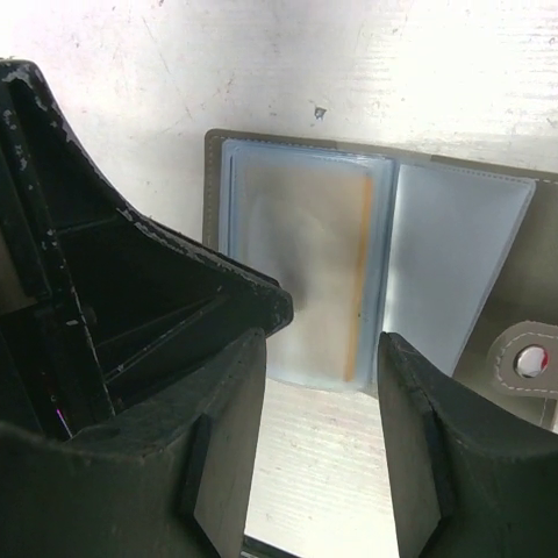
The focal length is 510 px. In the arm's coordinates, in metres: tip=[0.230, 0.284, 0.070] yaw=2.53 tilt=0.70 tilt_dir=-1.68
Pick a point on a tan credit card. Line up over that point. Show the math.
Tan credit card: pixel (358, 273)
Where the gripper would land: (375, 289)
Gap right in the picture ≈ -0.008 m
Gap up in the picture ≈ 0.006 m
Picture right, in the arm's axes = (cos(yaw), sin(yaw)) = (cos(2.53), sin(2.53)) = (-0.819, 0.574)
Picture up, in the arm's axes = (-sin(yaw), cos(yaw)) = (-0.574, -0.819)
Move = gap right × picture right + gap up × picture up = -0.008 × (-0.819, 0.574) + 0.006 × (-0.574, -0.819) = (0.003, -0.010) m
Goal = tip + move = (0.230, 0.284) + (0.003, -0.010) = (0.233, 0.274) m
Length of the move = √(0.003² + (-0.010)²) = 0.010 m
Lined up to begin with (within 0.02 m)? 0.010 < 0.02, so yes
